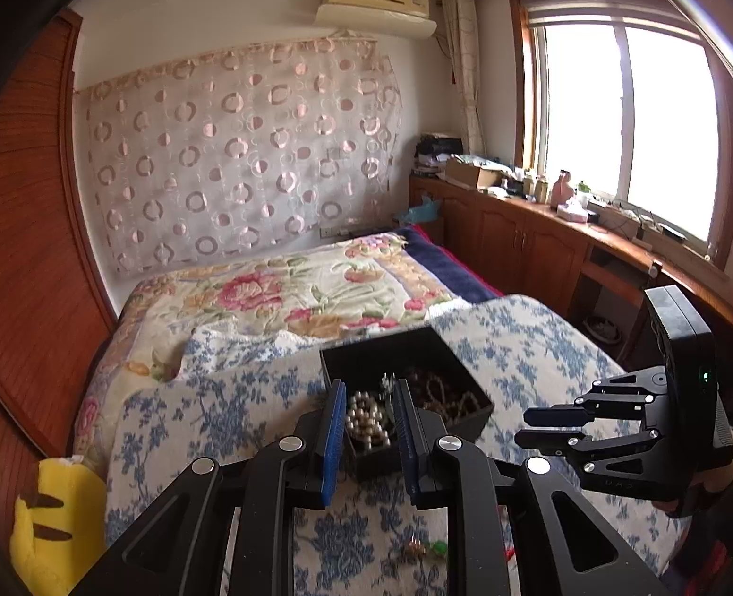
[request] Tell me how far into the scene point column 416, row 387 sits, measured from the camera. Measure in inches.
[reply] Looking through the camera, point column 416, row 387 is about 11.0 inches away.
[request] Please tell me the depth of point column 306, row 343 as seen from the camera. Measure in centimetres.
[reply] Point column 306, row 343 has a depth from the camera of 78.8 centimetres.
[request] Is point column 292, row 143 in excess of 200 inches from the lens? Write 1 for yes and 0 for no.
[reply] 0
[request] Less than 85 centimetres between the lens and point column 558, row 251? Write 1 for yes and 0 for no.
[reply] 0
